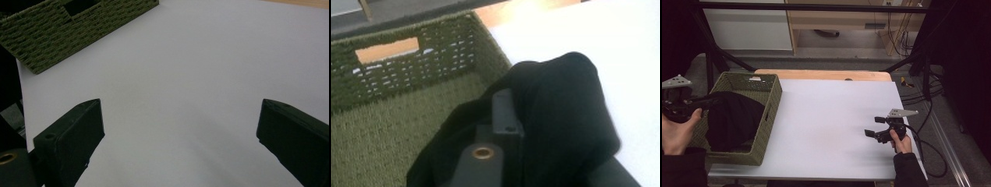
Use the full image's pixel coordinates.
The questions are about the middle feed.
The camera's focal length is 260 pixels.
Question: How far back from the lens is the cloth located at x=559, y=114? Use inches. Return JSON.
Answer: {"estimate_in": 2.9}

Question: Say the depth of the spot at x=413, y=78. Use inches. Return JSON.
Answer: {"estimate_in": 16.2}

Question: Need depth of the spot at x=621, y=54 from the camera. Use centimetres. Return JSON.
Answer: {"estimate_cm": 51.0}

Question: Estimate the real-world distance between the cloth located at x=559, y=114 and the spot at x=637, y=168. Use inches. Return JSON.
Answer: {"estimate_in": 14.0}

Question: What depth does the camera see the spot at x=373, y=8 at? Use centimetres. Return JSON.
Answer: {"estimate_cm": 150.9}

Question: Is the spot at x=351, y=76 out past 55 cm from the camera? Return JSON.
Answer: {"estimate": false}

